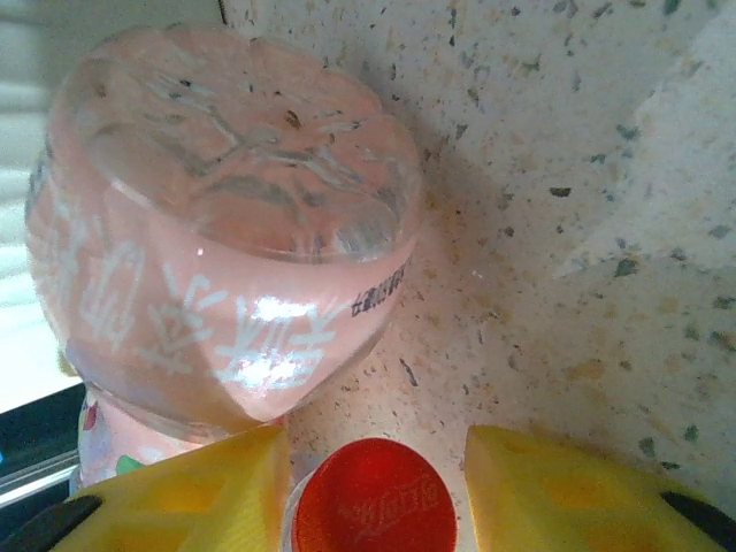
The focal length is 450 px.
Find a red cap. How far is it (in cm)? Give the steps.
Position in the image: (376, 497)
Edge pixels: (303, 495), (449, 495)
Span in the image = 449 - 303 = 146 px
Actual span ≈ 2.6 cm
Distance = focal length · actual span / span in the image = 450 · 2.6 / 146 = 8.0 cm
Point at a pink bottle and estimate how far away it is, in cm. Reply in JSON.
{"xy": [225, 192], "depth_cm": 6.7}
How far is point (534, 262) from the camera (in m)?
0.080
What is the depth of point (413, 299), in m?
0.106
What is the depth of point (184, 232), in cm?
6.0
